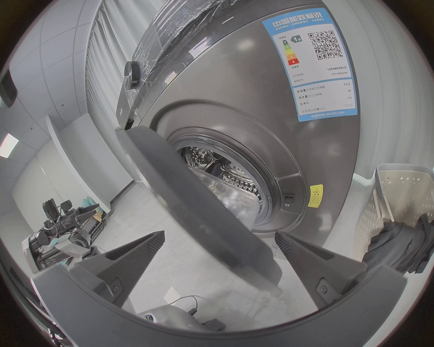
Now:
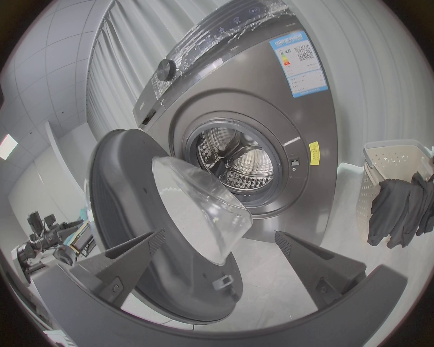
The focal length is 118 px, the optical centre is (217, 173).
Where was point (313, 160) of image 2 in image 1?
[312, 203]
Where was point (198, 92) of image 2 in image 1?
[168, 103]
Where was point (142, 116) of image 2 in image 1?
[123, 122]
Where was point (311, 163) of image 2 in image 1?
[309, 205]
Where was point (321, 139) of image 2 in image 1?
[328, 181]
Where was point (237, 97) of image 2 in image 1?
[215, 112]
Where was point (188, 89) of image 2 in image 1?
[157, 99]
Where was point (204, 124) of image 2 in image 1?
[181, 141]
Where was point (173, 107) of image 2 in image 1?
[147, 118]
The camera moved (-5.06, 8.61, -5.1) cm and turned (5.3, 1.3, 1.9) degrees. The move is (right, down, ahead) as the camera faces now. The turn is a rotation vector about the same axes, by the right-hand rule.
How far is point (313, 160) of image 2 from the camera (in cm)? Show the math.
Match in image 1: (312, 203)
Lens distortion: too large to triangulate
Depth by eye ≈ 21.3 cm
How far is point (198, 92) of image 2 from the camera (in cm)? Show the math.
Match in image 1: (168, 103)
Lens distortion: too large to triangulate
Depth by eye ≈ 24.1 cm
